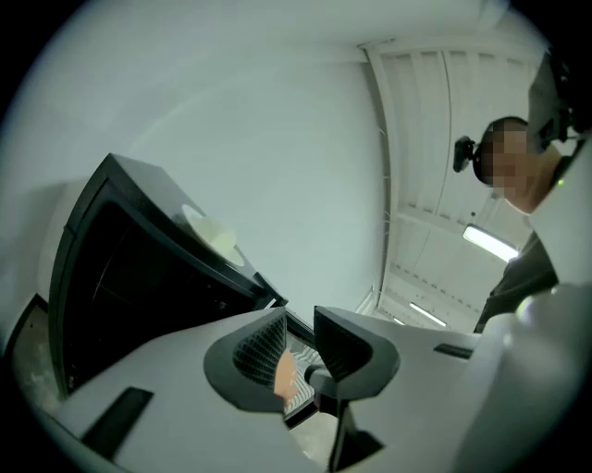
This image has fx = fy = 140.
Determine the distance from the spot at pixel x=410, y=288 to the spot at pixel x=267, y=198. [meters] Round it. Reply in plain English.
The direct distance between the spot at pixel x=410, y=288 and the spot at pixel x=267, y=198 works out to 3.95 meters.
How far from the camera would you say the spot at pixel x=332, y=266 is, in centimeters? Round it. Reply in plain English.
The z-distance from the camera to the spot at pixel x=332, y=266 is 149 centimeters.
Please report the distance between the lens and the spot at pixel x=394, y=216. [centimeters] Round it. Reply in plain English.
In this image, the depth of the spot at pixel x=394, y=216 is roughly 183 centimeters.
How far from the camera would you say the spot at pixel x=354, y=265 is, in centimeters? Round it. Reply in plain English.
The spot at pixel x=354, y=265 appears at a camera distance of 185 centimeters.
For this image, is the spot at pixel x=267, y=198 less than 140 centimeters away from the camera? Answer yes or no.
Yes
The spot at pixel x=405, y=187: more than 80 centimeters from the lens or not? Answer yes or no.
Yes
